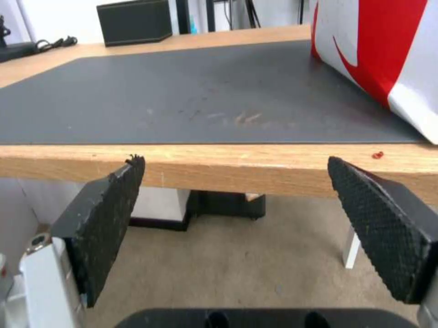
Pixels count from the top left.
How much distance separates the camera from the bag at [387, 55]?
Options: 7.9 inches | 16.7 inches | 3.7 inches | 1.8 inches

7.9 inches

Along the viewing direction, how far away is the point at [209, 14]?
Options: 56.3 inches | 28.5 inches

56.3 inches

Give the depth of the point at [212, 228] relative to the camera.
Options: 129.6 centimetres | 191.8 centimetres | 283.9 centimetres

129.6 centimetres

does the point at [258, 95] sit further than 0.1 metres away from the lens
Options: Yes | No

Yes

